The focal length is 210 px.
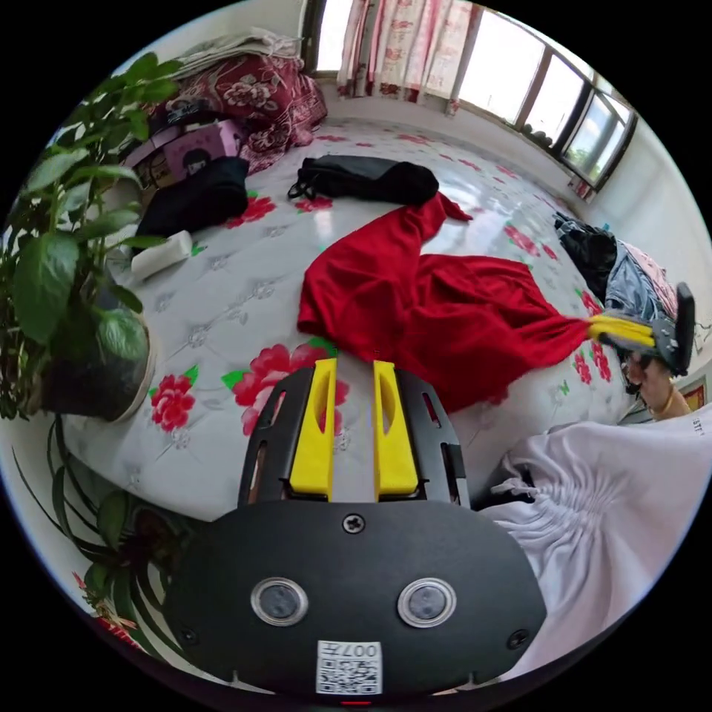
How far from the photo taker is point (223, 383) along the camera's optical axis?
8.19 inches

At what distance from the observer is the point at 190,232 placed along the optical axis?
0.287m

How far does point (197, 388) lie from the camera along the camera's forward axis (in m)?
0.201

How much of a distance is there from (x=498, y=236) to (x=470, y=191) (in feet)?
0.880

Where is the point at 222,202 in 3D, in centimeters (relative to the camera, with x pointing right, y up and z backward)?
(-25.4, 29.9, -27.1)

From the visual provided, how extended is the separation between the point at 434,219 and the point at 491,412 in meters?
0.371

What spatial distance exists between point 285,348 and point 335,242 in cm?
18.5

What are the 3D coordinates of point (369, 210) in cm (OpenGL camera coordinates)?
(2.3, 30.0, -34.9)

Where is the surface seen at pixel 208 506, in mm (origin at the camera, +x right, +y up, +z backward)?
(-162, -156, -156)

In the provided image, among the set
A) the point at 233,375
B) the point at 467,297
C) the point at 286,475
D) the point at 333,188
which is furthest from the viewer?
the point at 333,188

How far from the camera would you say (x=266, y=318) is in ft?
0.795

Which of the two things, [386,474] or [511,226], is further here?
[511,226]

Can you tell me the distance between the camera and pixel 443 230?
1.169ft

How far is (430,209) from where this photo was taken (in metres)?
0.349

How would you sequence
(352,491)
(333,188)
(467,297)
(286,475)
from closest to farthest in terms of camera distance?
(286,475) → (352,491) → (467,297) → (333,188)

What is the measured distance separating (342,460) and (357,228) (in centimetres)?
35.6

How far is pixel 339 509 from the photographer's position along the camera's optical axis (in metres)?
0.049

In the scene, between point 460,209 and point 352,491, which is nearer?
point 352,491

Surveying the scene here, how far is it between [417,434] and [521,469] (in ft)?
0.723

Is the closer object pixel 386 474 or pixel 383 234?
pixel 386 474

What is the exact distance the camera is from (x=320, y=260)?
271mm

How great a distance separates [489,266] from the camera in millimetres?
317

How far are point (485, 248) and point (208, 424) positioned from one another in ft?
1.851
